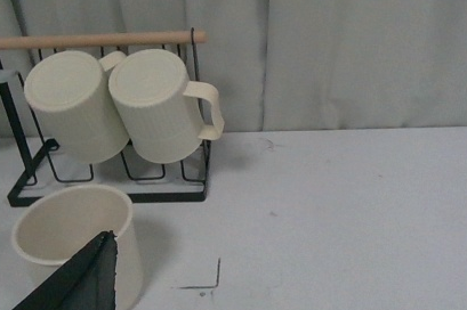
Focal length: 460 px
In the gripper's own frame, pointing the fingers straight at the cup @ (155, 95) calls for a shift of 9.2 centimetres to the left and 11.1 centimetres down.
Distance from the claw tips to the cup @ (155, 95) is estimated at 33.6 centimetres.
